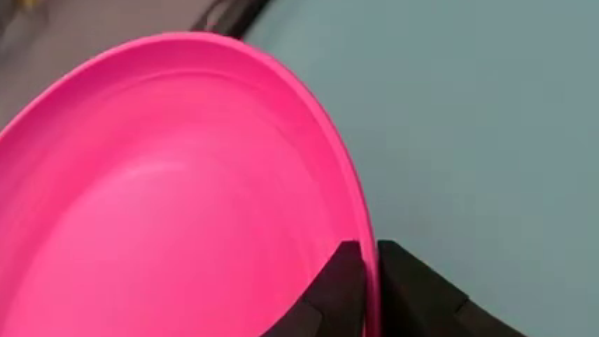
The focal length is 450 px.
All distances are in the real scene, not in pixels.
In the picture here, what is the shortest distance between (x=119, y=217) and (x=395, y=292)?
4.98 inches

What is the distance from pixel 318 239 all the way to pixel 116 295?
7.9cm

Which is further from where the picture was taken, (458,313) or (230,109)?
(230,109)

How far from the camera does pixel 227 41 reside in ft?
0.48

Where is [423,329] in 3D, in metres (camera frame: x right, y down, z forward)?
(0.018, 0.024, 0.065)

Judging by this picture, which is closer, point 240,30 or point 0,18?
point 240,30

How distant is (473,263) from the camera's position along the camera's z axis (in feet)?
0.66

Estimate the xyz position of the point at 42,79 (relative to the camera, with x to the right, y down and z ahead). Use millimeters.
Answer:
(-1148, -400, 2091)

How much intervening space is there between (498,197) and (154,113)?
157 mm

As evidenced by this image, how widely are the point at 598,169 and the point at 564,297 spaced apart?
62 mm

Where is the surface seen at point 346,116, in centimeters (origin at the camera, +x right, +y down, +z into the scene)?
(2.8, -3.0, 26.8)

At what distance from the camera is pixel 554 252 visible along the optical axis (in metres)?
0.19

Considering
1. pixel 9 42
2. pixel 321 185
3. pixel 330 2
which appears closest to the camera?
pixel 321 185

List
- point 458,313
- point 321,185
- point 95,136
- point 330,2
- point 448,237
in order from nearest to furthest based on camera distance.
point 458,313, point 321,185, point 95,136, point 448,237, point 330,2

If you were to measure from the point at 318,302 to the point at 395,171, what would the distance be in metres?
0.17

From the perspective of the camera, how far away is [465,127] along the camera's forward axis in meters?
0.23

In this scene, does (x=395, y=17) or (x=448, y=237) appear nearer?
(x=448, y=237)

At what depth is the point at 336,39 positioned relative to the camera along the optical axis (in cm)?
30.1

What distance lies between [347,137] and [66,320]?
0.16 meters

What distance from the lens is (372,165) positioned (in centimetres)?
24.5

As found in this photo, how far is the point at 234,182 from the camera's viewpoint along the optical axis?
0.15 metres

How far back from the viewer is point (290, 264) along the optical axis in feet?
0.44

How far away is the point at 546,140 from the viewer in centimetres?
21.5
